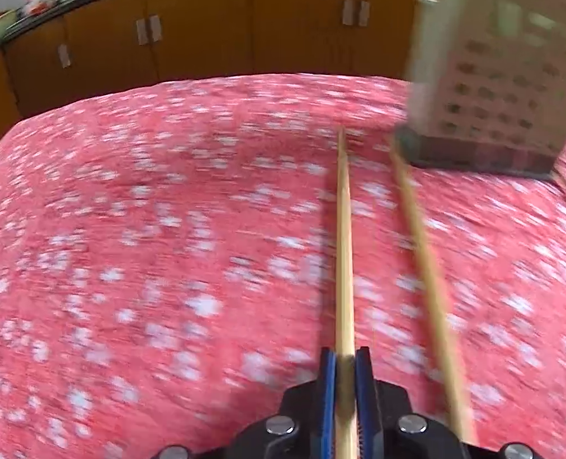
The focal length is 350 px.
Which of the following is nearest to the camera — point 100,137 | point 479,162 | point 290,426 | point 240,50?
point 290,426

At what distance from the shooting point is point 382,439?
0.064m

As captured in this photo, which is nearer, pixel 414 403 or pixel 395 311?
pixel 414 403

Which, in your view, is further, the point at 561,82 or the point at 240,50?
the point at 240,50

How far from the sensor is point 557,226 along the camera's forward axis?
0.564ft

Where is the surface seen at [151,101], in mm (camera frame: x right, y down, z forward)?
(-130, -125, 301)

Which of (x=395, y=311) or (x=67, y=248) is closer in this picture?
(x=395, y=311)

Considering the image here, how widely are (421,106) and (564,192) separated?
137mm

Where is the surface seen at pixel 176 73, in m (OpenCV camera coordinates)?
(-0.446, -0.630, 1.239)

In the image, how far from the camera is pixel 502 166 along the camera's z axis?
205 mm

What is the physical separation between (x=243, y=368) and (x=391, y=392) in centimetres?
6.3

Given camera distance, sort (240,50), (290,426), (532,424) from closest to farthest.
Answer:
(290,426) → (532,424) → (240,50)

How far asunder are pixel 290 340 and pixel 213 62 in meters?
1.325

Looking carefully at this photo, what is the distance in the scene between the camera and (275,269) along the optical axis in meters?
0.158

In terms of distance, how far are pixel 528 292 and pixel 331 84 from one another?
9.81 inches

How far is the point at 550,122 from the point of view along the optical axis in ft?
0.567

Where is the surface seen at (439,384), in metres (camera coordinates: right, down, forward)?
(0.060, 0.060, 0.114)

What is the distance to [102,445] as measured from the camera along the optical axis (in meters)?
0.102

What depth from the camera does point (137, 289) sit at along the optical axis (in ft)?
0.505

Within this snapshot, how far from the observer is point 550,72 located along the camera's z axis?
0.146 metres

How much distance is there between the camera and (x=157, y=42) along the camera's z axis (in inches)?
44.52

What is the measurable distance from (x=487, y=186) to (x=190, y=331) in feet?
0.656

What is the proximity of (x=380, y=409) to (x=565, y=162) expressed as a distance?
0.987 feet
